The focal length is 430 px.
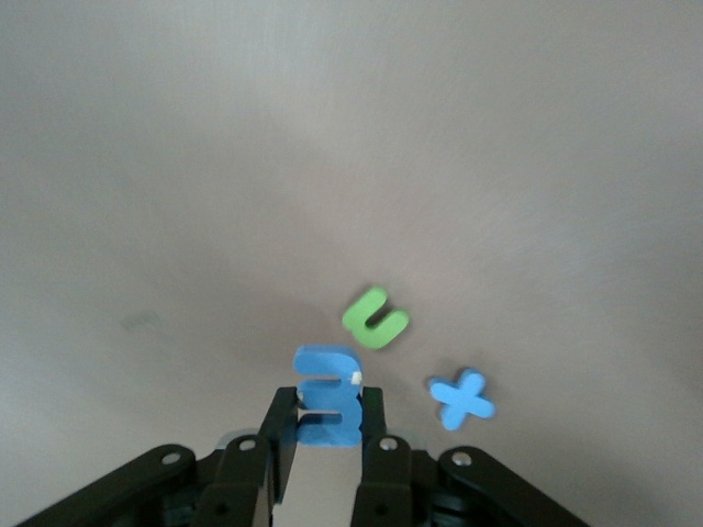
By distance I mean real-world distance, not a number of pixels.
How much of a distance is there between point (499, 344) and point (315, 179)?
0.114 meters

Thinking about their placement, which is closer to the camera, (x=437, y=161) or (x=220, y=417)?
(x=437, y=161)

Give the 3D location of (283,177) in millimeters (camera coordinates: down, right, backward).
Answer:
(-42, -33, -197)

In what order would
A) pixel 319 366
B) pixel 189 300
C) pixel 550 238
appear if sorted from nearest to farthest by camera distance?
pixel 319 366
pixel 550 238
pixel 189 300

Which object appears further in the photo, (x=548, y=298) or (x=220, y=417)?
(x=220, y=417)

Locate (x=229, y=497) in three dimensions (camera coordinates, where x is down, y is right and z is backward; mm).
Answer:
(48, -27, -89)

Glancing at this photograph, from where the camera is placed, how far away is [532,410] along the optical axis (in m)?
0.199

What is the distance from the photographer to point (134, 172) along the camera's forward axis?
203 millimetres

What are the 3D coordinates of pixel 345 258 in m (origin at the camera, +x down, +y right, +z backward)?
(-0.005, -0.004, -0.199)

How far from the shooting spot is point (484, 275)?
7.61 inches

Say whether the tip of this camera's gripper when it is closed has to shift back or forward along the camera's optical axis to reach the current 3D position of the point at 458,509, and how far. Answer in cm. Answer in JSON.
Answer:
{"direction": "back", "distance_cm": 6.0}

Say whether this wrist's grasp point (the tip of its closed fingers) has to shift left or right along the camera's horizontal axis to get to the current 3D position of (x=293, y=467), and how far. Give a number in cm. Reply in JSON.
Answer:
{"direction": "left", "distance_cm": 2.1}

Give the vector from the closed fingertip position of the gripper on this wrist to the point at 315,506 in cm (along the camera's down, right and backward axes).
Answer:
(6.0, -1.0, -5.3)

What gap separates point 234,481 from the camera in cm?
9.6

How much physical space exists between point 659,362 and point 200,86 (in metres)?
0.244

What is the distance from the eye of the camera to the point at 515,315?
0.637 ft

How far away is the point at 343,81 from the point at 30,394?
22.9 centimetres

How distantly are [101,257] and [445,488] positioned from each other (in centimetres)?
19.2

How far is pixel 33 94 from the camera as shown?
0.203m

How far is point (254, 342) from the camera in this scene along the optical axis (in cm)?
20.9

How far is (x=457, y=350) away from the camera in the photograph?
19.9cm

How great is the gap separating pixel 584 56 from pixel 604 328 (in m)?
0.118

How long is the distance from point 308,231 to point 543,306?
113 mm

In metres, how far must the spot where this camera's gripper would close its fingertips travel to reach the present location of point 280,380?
0.053

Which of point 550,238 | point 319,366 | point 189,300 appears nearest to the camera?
point 319,366

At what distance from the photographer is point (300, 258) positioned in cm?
20.1
